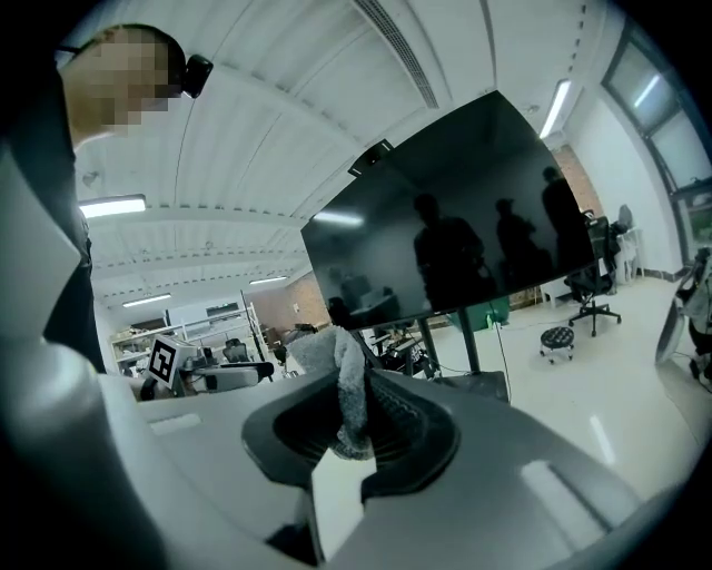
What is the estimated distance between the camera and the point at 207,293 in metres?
3.599

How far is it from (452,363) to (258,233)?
3.876 meters

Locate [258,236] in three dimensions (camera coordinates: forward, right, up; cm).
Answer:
(299.5, -196.3, 99.5)

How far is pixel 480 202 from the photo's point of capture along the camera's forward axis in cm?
47.1

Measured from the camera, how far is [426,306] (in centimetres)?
66.0

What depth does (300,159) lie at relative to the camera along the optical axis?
5.683 feet

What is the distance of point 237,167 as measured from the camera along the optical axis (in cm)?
143.9

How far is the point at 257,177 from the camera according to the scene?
1722mm

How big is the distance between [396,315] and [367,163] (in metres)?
0.794

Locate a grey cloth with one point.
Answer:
(345, 383)

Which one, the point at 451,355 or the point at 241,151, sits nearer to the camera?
the point at 241,151

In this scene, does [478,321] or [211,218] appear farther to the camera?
[478,321]

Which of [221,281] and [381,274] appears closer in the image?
[381,274]

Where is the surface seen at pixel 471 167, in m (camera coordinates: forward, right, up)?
(0.457, 0.405, 0.424)

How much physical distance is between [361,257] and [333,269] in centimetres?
20.6

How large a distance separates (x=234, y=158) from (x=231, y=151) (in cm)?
9.7

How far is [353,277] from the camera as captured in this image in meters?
0.860

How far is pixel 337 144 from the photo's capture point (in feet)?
5.441
